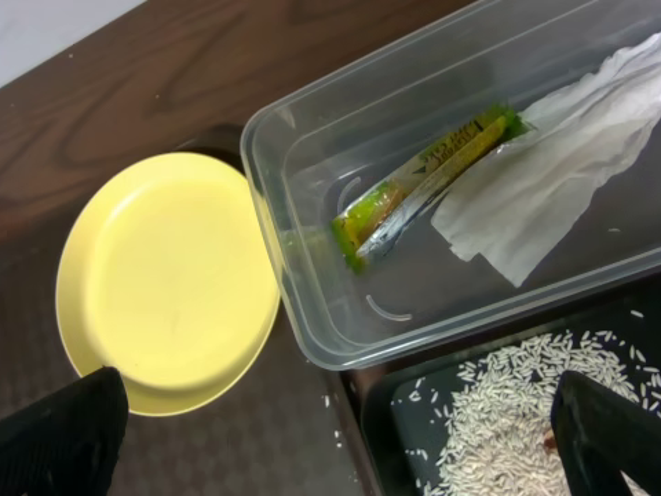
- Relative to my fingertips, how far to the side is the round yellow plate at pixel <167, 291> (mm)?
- Looks like 125mm to the left.
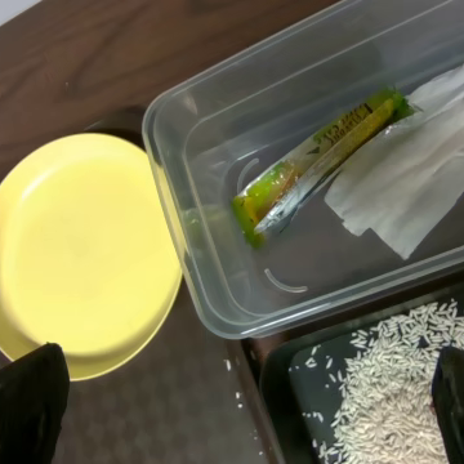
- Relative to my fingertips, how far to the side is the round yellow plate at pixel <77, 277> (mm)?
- Looks like 133mm to the left.
